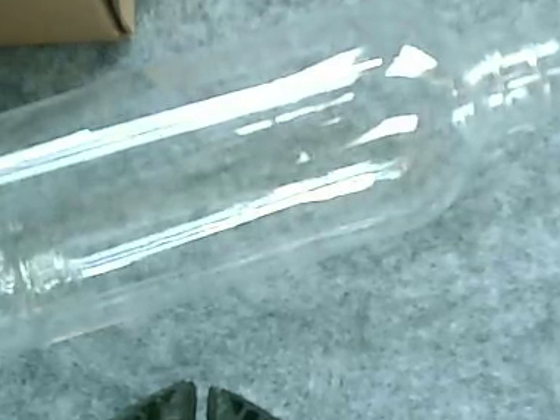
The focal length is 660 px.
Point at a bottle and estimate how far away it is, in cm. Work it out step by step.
Position in the image: (74, 212)
Edges: (212, 53), (279, 262)
Size in pixels = sqrt((279 - 212)^2 + (262 - 53)^2) = 219 px
Real size: about 4.9 cm
Depth = focal length * real size / size in pixels = 660 * 4.9 / 219 = 14.8 cm
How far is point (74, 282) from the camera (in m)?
0.141
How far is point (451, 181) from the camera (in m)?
0.140
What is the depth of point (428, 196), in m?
0.140
